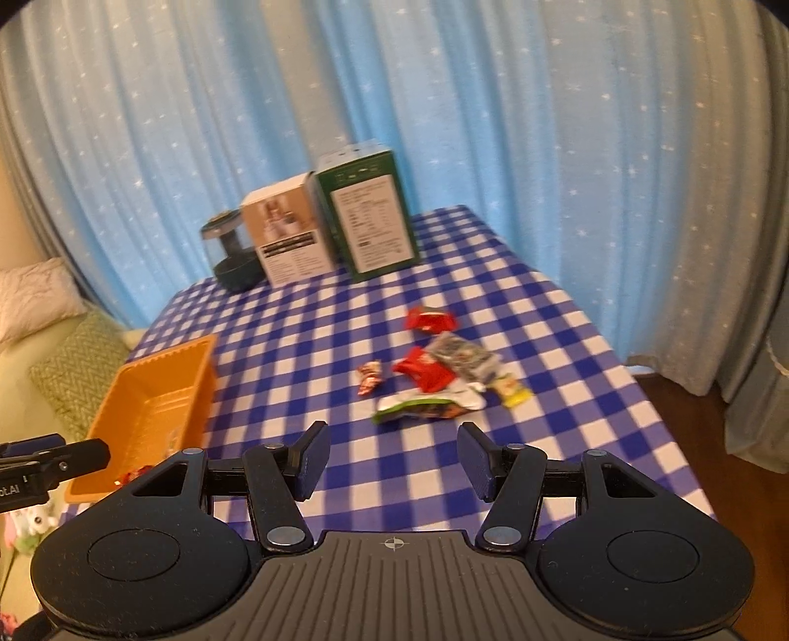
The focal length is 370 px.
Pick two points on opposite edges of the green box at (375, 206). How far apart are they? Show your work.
Physical size ≈ 12.6 cm
Edge pixels: (328, 221), (404, 198)
Size in the image = √((404 − 328)² + (221 − 198)²) = 79 px
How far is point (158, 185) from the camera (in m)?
0.920
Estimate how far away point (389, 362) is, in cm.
46.2
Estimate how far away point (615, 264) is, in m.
0.842
